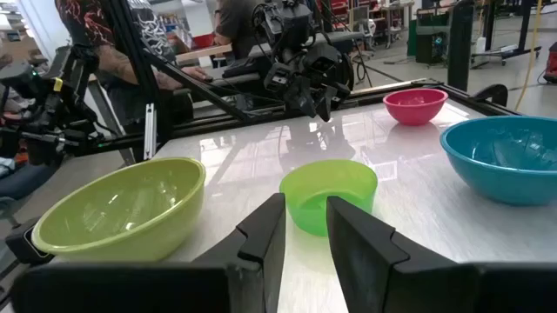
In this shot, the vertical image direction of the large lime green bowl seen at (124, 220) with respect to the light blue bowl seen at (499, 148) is down.
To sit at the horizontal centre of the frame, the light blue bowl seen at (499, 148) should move left.
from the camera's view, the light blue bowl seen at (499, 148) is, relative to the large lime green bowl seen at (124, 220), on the right.
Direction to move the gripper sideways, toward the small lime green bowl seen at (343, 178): right.
